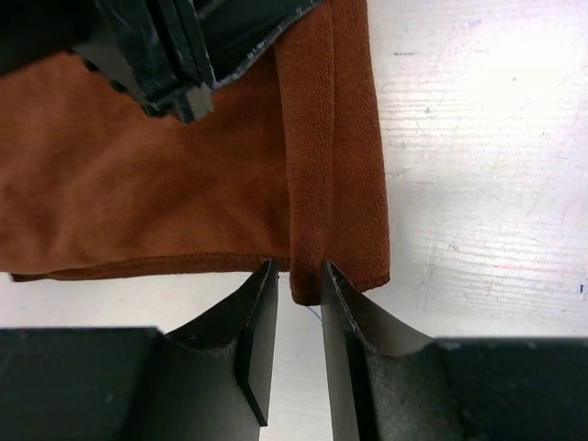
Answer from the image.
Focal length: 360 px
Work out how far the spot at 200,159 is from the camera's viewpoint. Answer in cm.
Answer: 18.7 centimetres
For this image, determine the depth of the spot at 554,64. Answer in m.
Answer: 0.160 metres
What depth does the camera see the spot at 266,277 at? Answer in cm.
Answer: 12.1 centimetres
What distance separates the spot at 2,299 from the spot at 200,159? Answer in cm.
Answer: 21.1 centimetres
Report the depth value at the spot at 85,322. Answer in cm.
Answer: 25.2 centimetres
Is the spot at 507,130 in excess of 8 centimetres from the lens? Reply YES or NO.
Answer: YES
